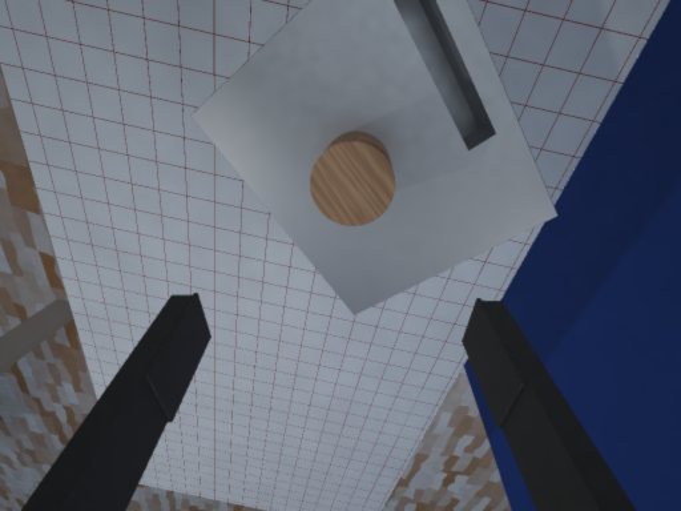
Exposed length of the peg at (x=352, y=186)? About 5 cm
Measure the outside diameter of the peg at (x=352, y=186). About 5 cm
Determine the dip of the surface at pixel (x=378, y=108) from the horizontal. About 0 degrees
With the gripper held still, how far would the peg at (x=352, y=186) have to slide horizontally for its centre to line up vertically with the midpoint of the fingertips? About 2 cm
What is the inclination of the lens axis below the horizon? About 61 degrees
